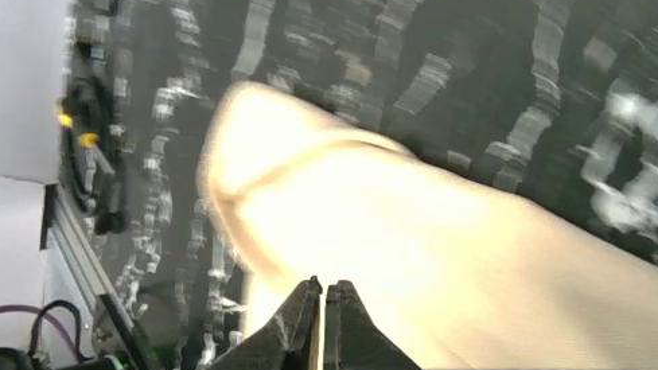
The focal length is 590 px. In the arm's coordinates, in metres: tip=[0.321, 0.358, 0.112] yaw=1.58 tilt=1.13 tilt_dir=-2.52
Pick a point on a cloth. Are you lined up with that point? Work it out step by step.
Cloth: at (498, 291)
Going straight down, the gripper lands at: (500, 269)
Gap right in the picture ~ -0.001 m
Gap up in the picture ~ -0.007 m
Picture right, in the arm's axes = (cos(yaw), sin(yaw)) = (cos(1.58), sin(1.58)) = (-0.009, 1.000)
Picture up, in the arm's axes = (-sin(yaw), cos(yaw)) = (-1.000, -0.009)
Move = gap right * picture right + gap up * picture up = -0.001 * (-0.009, 1.000) + (-0.007) * (-1.000, -0.009) = (0.007, -0.001) m
New position = tip + move = (0.321, 0.358) + (0.007, -0.001) = (0.328, 0.357) m
Distance to move = sqrt(0.007**2 + (-0.001)**2) = 0.007 m
Lined up (within 0.02 m)? 0.007 < 0.02, so yes
